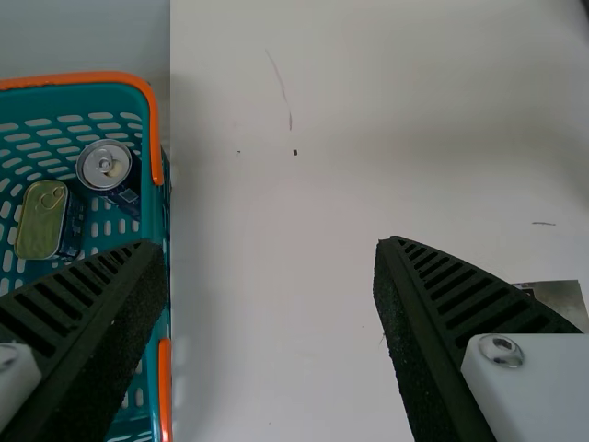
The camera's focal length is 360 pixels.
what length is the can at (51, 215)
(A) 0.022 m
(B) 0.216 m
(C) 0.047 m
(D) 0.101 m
D
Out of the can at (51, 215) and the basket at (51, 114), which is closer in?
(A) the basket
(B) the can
A
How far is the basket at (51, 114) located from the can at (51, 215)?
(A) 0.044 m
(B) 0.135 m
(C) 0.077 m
B
